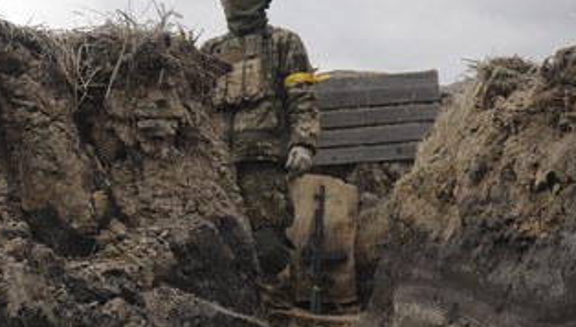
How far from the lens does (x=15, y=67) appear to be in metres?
4.64

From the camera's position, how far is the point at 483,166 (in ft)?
25.3

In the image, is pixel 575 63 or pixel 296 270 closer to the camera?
pixel 575 63

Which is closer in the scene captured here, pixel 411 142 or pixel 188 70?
pixel 188 70

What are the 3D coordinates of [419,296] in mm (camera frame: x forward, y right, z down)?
(8124, 1021, 1036)

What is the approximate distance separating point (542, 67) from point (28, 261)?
14.4 feet

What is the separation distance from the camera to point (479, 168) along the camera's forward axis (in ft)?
25.4

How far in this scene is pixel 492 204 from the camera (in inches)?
291

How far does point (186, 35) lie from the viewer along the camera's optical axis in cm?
553

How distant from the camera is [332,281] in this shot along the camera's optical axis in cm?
1213

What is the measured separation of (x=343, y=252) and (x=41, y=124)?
7969 millimetres

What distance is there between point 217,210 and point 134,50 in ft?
2.91

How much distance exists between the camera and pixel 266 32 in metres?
7.31

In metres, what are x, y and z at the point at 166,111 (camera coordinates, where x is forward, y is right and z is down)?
(5.17, -0.60, -0.26)

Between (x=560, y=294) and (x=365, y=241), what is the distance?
253 inches

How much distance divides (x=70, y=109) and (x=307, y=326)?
6374mm

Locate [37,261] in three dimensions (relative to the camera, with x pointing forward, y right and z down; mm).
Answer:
(4011, -962, 377)

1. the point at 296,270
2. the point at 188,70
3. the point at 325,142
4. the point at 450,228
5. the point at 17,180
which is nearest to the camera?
the point at 17,180

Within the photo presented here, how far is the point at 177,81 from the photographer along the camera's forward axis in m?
5.29

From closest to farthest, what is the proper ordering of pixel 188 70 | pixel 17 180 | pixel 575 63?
pixel 17 180 → pixel 188 70 → pixel 575 63

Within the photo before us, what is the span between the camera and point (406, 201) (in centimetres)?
919

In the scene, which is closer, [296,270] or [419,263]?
[419,263]

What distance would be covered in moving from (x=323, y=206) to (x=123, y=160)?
7.62 m
